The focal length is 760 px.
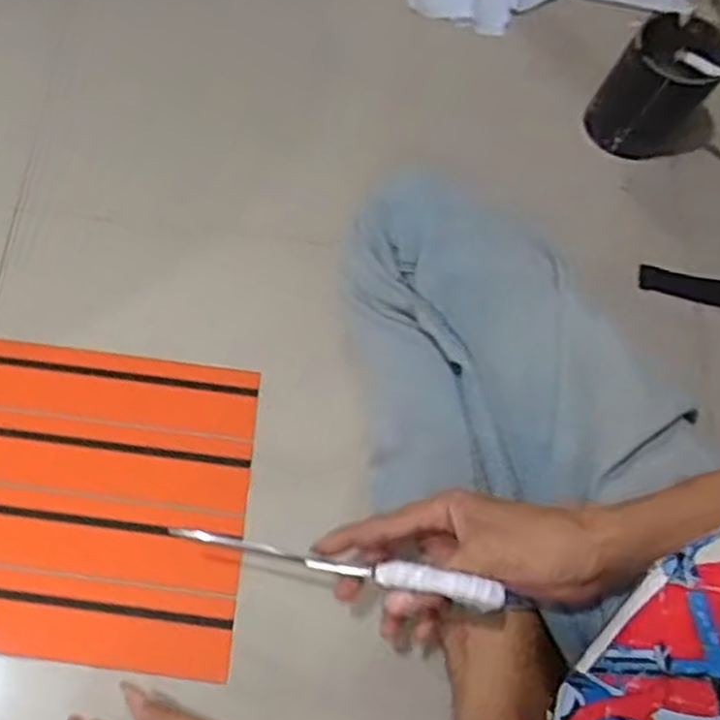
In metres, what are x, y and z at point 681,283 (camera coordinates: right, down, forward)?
(0.268, -0.063, 0.757)

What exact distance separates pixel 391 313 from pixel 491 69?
406 mm

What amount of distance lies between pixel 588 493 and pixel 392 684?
185mm

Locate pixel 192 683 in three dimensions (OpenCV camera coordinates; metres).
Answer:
(-0.119, 0.226, 0.505)

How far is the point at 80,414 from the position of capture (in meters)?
0.573

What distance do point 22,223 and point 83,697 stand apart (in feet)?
1.354

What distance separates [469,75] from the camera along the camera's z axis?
2.839ft

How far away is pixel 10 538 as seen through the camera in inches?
20.14

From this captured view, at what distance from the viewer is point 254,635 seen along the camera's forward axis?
533 millimetres

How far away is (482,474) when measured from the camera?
0.545 m

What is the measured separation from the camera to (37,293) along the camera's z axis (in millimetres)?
681

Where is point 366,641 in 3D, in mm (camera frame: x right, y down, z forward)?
(-1, 204, 550)

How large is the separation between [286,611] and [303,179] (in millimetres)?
512

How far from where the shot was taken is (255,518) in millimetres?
589

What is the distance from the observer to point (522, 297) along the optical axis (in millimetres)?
576

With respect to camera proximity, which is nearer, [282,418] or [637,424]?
[637,424]

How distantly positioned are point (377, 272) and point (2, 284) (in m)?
0.355

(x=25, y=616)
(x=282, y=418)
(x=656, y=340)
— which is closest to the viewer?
(x=25, y=616)

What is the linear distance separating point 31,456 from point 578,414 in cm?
39.4

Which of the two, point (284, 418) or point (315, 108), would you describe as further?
point (315, 108)

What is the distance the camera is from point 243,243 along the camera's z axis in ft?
2.297

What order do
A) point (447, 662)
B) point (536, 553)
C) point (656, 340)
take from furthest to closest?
point (656, 340) → point (447, 662) → point (536, 553)

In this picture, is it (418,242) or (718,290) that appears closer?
(418,242)
